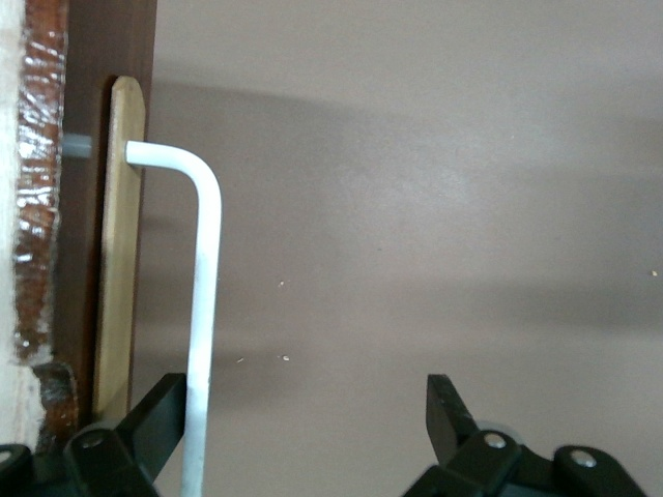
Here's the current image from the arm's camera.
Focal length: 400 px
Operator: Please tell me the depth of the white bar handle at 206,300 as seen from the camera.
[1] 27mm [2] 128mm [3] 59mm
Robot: 2
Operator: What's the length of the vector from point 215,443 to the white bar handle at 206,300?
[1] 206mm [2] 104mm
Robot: 1
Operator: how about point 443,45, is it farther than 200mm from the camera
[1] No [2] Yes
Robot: 2
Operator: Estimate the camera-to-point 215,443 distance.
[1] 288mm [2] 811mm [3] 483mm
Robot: 1
